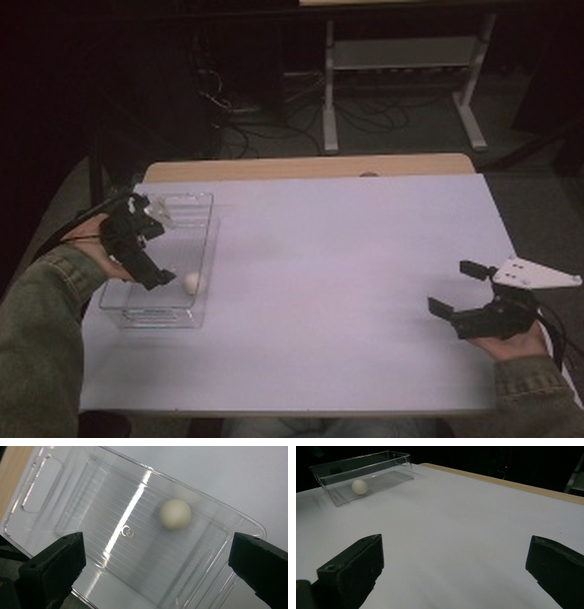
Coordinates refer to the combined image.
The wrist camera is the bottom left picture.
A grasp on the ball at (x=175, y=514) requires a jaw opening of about 43 millimeters.
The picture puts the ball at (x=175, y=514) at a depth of 193 millimeters.
